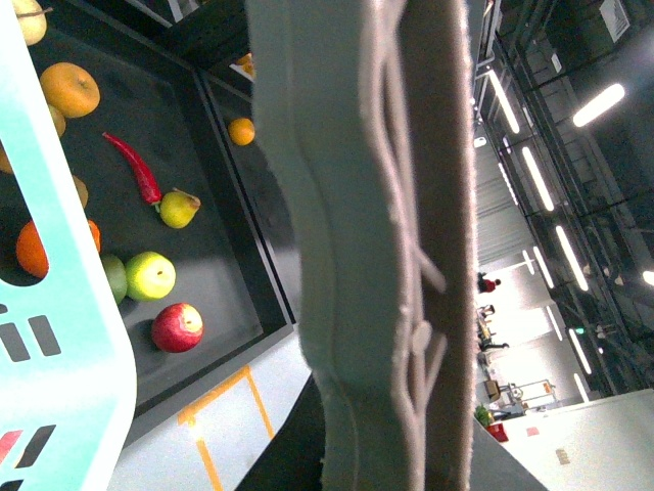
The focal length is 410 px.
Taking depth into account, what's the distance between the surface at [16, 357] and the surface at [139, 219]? 55.8 cm
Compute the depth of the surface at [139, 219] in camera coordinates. 73.4 cm
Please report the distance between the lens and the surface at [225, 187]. 100.0 cm
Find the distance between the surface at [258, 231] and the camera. 102.7 cm
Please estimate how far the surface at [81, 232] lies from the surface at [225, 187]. 82.2 cm
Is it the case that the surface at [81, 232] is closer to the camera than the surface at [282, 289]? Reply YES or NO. YES
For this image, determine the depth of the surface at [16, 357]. 21.6 cm
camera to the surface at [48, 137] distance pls 19.0 cm
